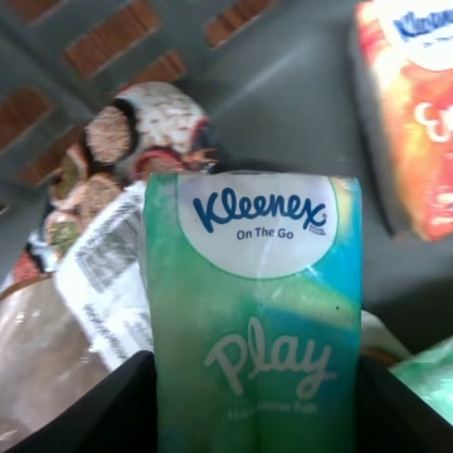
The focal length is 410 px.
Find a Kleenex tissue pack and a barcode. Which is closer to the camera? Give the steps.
Kleenex tissue pack: pixel (254, 234), depth ≈ 7.7 cm
Barcode: pixel (106, 256), depth ≈ 11.2 cm
Compare the depths: 7.7 < 11.2
Closer to the camera: Kleenex tissue pack
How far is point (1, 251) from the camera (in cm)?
13.2
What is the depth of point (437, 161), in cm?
12.1
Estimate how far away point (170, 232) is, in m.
0.078
